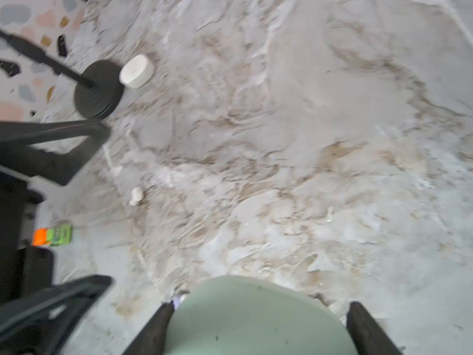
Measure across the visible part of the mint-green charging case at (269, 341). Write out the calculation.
Physical span ≈ 5.5 cm
Edges: (165, 341), (352, 341)
Apparent span = 352 - 165 = 187 px
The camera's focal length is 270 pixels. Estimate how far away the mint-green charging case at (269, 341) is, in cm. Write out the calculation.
Distance = focal length * physical span / apparent span = 270 * 5.5 / 187 = 7.9 cm
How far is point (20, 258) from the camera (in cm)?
18.0
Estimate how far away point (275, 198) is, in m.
0.360
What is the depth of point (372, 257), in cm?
30.6
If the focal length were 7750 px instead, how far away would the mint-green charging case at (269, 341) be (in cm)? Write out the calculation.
Distance = focal length * physical span / apparent span = 7750 * 5.5 / 187 = 227.9 cm
